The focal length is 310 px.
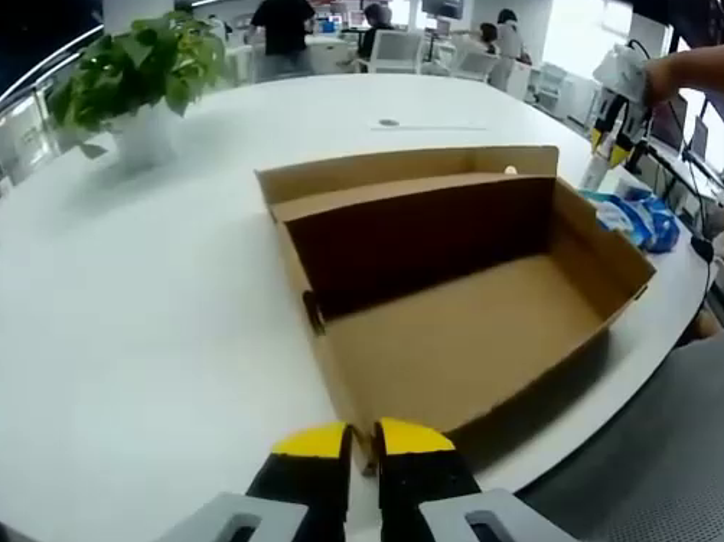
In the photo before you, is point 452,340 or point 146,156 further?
point 146,156

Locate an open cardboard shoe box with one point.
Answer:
[469,290]

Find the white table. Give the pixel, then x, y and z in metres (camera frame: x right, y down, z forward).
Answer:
(108, 333), at (-0.259, 0.060, 0.227)

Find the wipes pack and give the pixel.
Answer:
(642, 218)

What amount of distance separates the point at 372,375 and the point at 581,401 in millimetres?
190

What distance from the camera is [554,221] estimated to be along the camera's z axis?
0.969ft

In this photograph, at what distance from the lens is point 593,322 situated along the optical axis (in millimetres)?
251

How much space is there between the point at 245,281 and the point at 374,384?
0.513 ft

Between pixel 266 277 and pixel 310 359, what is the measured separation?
3.89 inches

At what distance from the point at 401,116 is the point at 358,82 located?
0.36 meters

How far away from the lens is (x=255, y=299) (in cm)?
26.6

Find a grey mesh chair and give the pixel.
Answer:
(671,477)

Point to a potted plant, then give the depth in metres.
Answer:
(144, 74), 0.309 metres

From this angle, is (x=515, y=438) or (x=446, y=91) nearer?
(x=515, y=438)

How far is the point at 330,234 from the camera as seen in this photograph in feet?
0.74

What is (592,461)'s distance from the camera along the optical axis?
159 millimetres

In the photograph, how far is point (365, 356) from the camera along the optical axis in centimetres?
22.8

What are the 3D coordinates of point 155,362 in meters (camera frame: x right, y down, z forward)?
(-0.182, 0.077, 0.213)

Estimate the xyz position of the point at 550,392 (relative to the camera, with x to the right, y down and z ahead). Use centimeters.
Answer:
(15.9, 10.1, 20.7)

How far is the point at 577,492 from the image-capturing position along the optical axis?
0.471 ft

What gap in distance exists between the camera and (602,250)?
24.2cm
